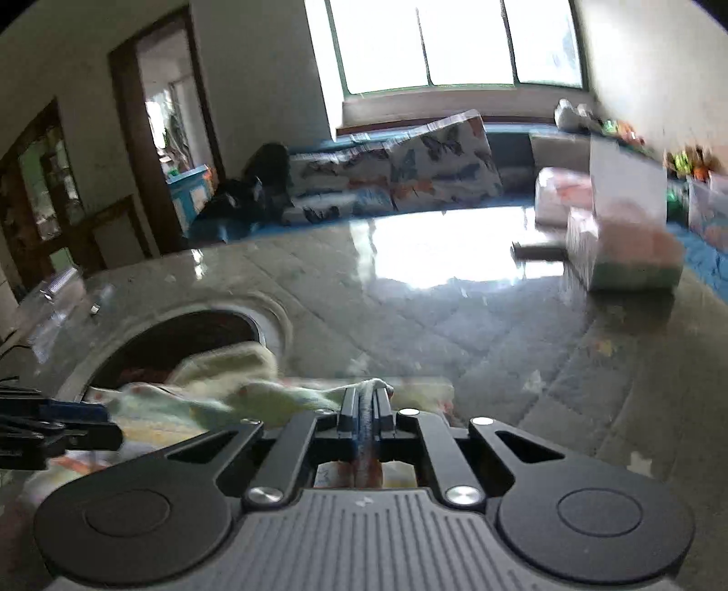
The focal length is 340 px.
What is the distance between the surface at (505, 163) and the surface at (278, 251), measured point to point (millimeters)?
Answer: About 1661 millimeters apart.
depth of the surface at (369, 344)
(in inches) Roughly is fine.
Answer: It's about 11 inches away.
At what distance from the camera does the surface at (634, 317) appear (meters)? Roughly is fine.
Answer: I'd estimate 0.23 meters.
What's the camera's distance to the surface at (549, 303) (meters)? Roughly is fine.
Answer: Its depth is about 0.27 meters.
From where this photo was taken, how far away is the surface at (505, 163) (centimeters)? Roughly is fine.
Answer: 164 centimeters or so.
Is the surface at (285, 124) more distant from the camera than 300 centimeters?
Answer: no
